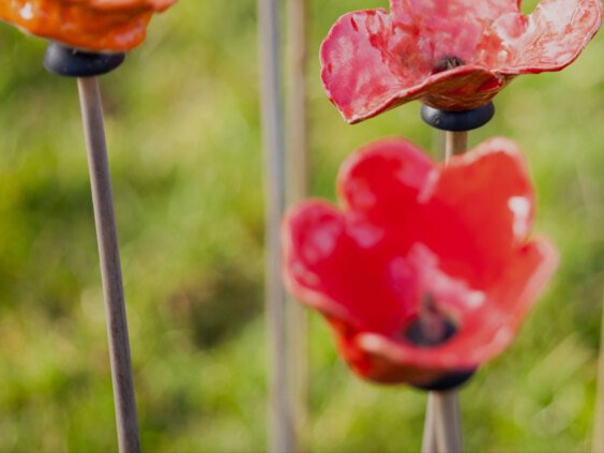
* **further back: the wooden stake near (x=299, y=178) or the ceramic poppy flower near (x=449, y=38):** wooden stake
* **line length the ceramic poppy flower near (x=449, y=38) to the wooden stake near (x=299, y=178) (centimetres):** 25
